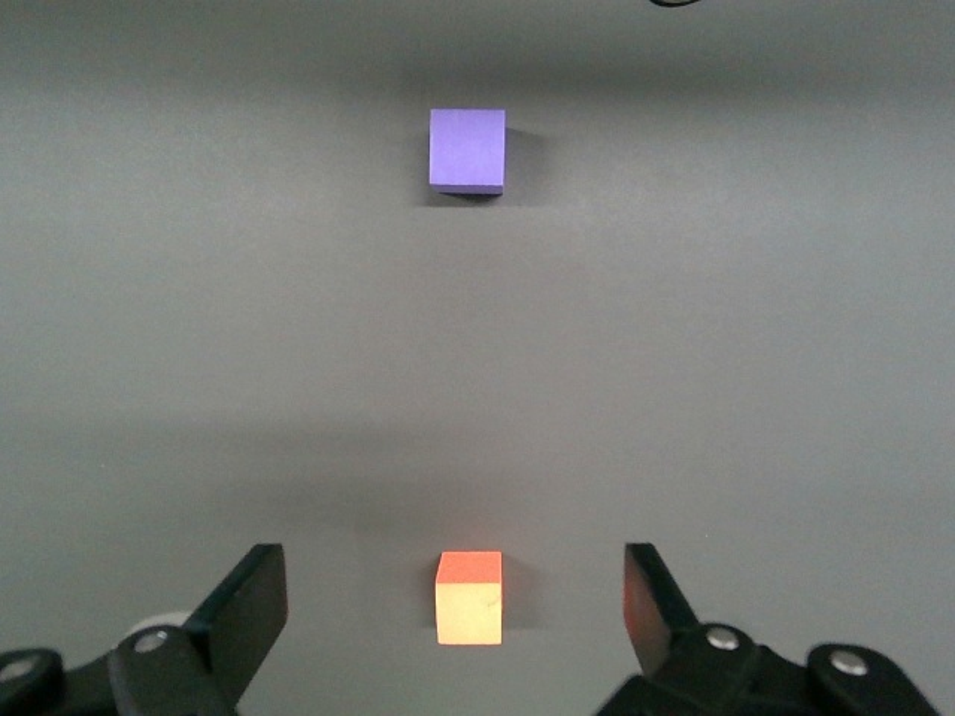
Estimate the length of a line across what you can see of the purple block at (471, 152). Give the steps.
Actual size ≈ 6.0 cm
Opposite edges: (430, 152), (503, 152)
Apparent size = 503 − 430 = 73 px
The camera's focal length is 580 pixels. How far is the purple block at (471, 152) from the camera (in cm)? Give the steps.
Distance from the camera = focal length × actual size ÷ apparent size = 580 × 6.0 ÷ 73 = 47.7 cm
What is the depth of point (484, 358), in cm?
55.4
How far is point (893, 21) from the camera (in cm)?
49.1
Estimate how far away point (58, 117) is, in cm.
53.1
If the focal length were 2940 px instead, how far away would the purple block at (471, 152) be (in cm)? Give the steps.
Distance from the camera = focal length × actual size ÷ apparent size = 2940 × 6.0 ÷ 73 = 241.6 cm
